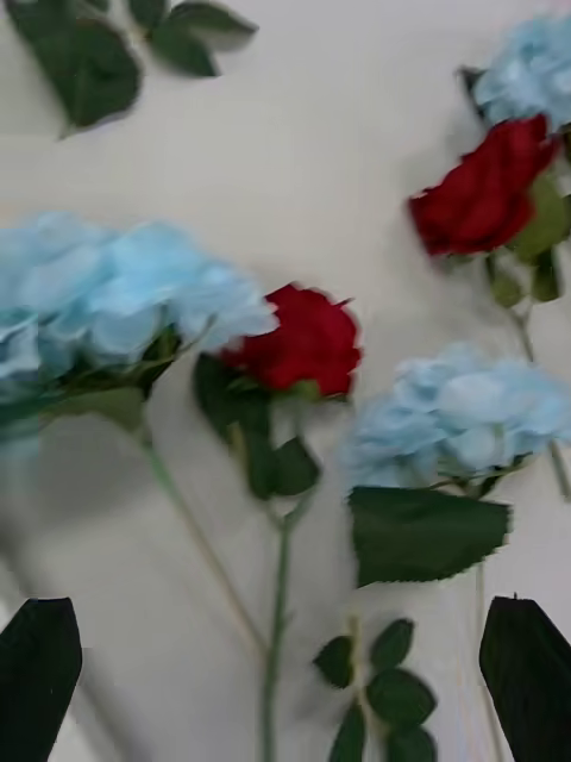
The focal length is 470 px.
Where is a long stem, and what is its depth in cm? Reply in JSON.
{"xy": [157, 464], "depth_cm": 28.2}
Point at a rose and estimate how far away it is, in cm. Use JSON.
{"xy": [488, 197], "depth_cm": 36.1}
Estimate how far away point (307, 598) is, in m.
0.301
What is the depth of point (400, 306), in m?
0.384
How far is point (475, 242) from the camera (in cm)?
37.6
